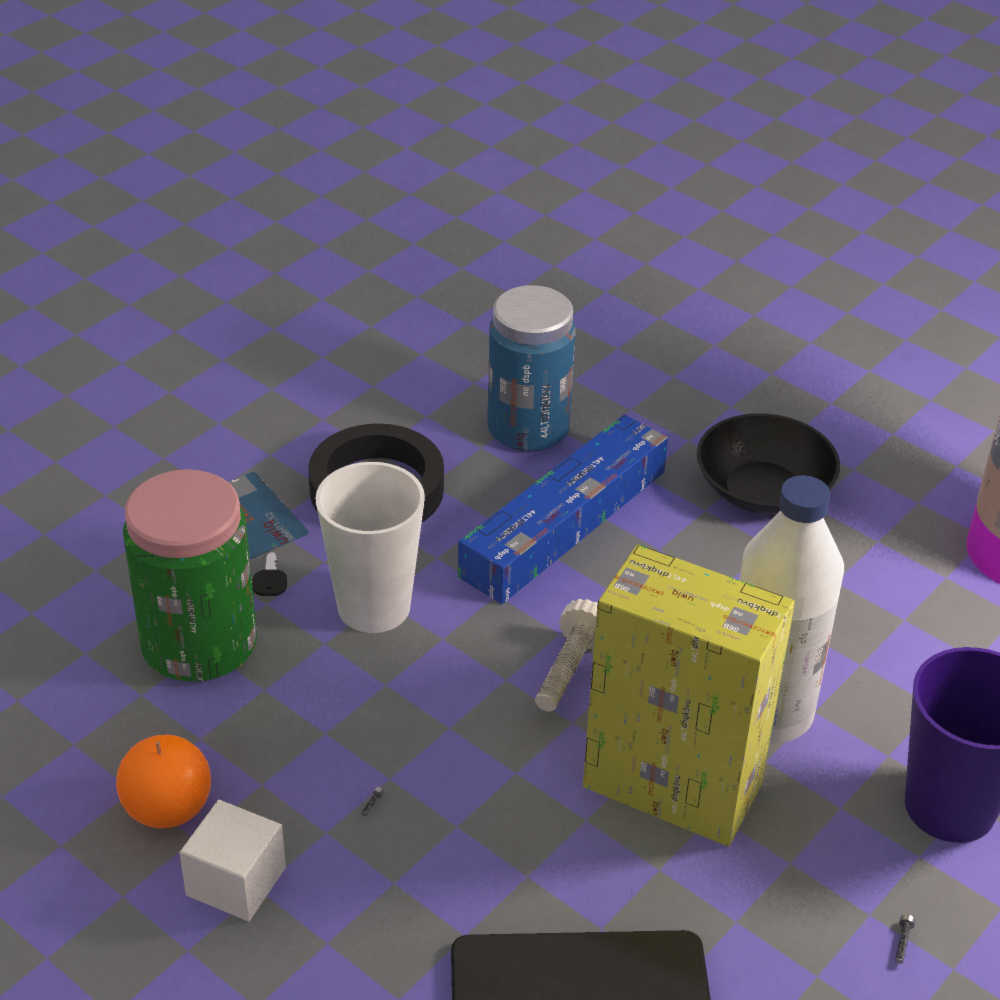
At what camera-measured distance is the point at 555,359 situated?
140.4 cm

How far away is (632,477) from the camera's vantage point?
55.46 inches

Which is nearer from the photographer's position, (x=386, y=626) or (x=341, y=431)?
(x=386, y=626)

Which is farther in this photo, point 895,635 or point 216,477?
point 895,635

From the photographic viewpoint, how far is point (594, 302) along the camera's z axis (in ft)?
5.320

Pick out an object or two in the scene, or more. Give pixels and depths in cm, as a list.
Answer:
- bolt (571, 651): 126.7 cm

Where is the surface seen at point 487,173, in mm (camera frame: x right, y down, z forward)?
(-12, -318, 1778)

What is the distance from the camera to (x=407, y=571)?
4.204ft

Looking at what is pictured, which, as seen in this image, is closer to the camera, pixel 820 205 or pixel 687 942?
pixel 687 942

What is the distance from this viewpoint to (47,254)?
165.9 centimetres

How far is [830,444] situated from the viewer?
1.431m

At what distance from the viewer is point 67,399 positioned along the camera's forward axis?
1.504 metres

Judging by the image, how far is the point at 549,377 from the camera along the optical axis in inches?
55.63

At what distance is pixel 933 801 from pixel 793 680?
0.117 metres

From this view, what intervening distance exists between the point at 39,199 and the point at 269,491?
48.5cm

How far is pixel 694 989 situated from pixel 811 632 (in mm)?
239

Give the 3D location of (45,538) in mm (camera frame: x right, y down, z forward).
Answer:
(-343, 29, 1379)

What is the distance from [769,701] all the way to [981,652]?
0.475ft
